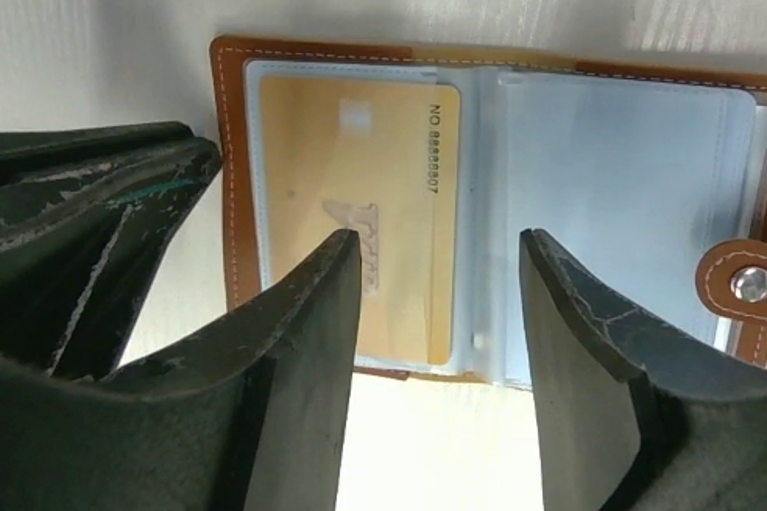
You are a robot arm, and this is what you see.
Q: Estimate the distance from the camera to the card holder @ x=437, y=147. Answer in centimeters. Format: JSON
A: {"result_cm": 17.7}
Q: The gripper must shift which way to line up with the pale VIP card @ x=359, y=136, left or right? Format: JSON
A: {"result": "left"}
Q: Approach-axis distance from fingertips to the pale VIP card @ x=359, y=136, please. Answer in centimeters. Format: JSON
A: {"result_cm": 3.8}
